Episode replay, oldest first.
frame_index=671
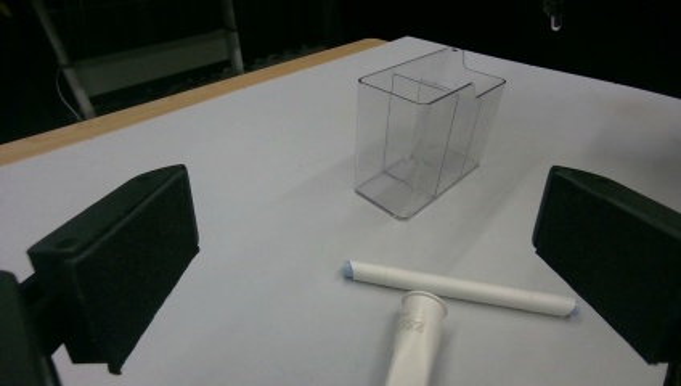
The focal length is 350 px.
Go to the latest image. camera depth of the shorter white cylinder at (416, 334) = 0.184 m
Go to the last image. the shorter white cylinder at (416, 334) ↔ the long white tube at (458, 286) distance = 0.056 m
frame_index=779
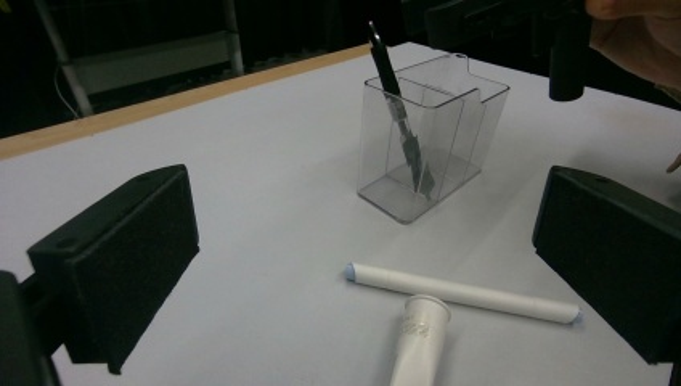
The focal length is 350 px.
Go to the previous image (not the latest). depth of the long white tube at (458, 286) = 0.225 m
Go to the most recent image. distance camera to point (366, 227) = 0.281 m
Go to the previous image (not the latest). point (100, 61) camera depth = 1.459 m
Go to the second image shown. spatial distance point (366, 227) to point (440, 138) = 0.089 m
